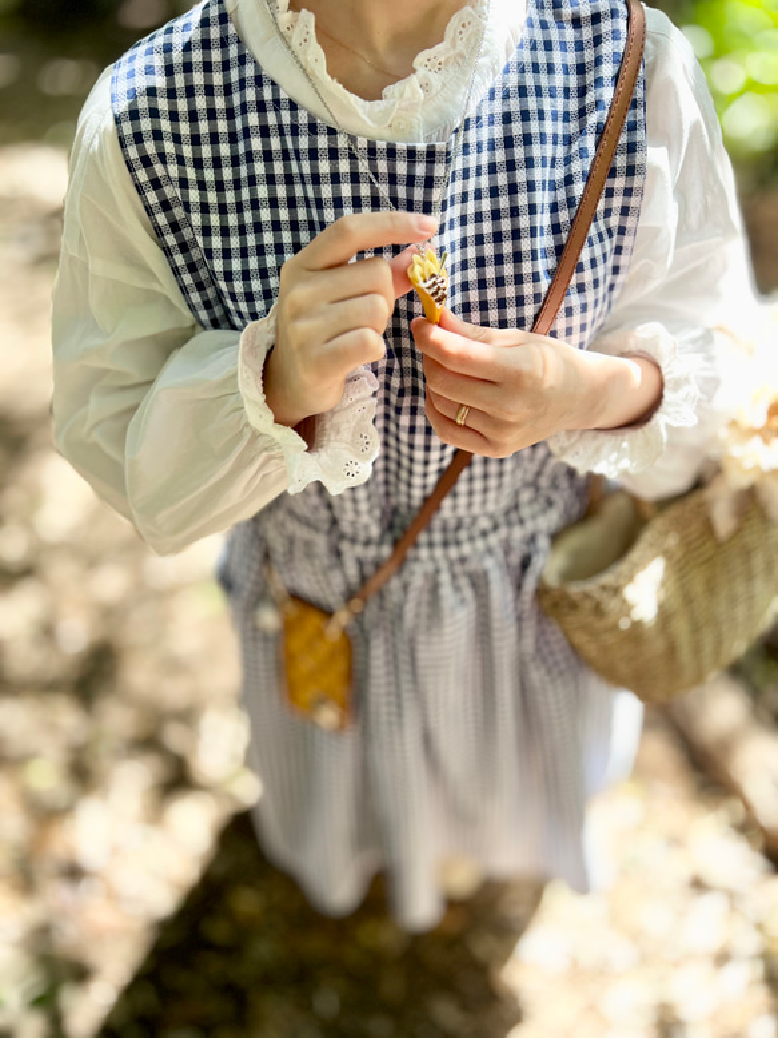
The straight-line distance between the woven leather charm at (316,665) and the lace cuff at (332,426) is 29.3 centimetres.
Lengthwise, the woven leather charm comes in at around 10.6 centimetres.
Given the lace cuff at (332,426) and the woven leather charm, the farther one from the lens is the woven leather charm.
